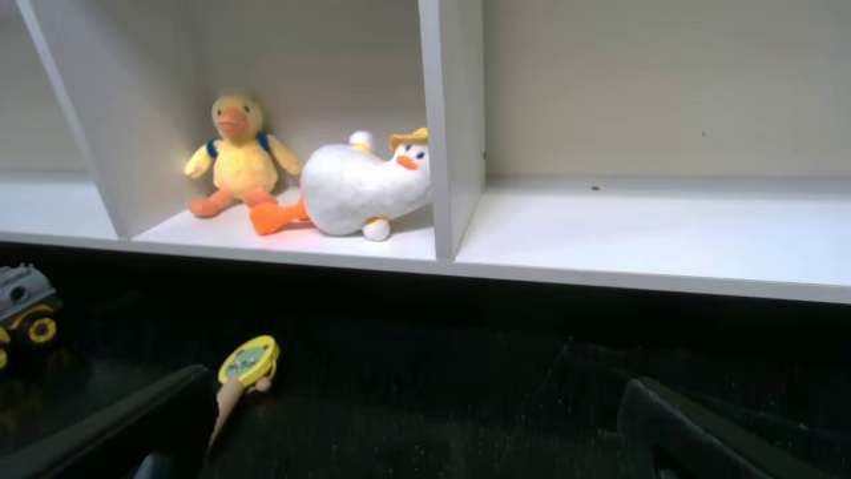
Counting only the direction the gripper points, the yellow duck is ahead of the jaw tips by 369 millimeters.
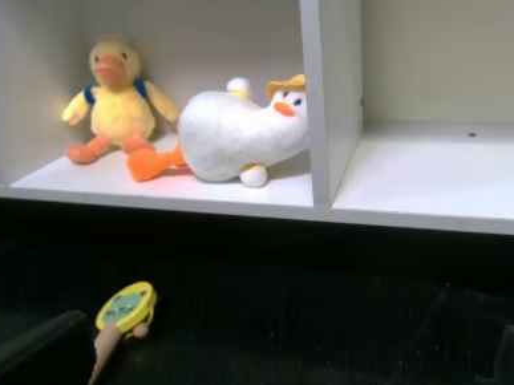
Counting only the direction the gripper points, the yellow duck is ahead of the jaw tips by 369 millimeters.
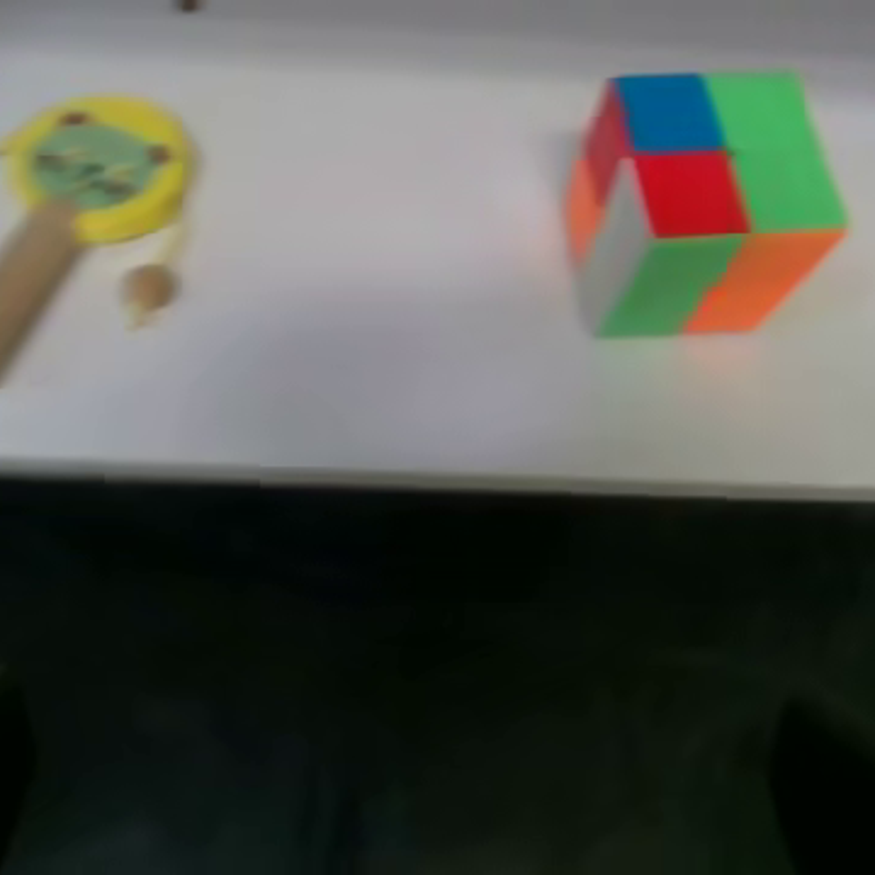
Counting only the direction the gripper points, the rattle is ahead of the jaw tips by 175 millimeters.
